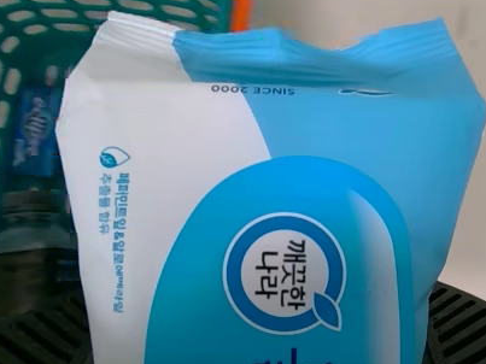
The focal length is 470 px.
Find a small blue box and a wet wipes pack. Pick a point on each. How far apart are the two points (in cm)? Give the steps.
Small blue box: pixel (34, 150), depth ≈ 39.4 cm
Wet wipes pack: pixel (268, 182), depth ≈ 7.9 cm
Difference across the image ≈ 23.1 cm
Depth difference = 39.4 − 7.9 = 31.5 cm
Total distance = √(difference across the image² + depth difference²) = √(23.1² + 31.5²) = 39.1 cm
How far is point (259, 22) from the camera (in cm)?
27.1
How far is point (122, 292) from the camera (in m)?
0.080
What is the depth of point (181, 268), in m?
0.080
